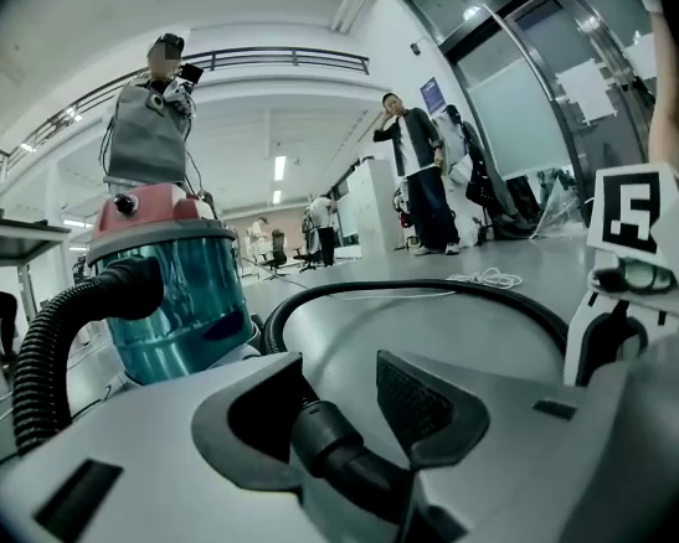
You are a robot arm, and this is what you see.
Input: What distance separates the teal vacuum canister near (181,301) from the camera, in cm?
Output: 23.8 cm.
Input: What is the distance between the camera and pixel (178,342), in cm?
Output: 23.0 cm.
Input: Is pixel (245,148) nearer to the point the photo was taken from than pixel (222,267)?
Output: Nope.
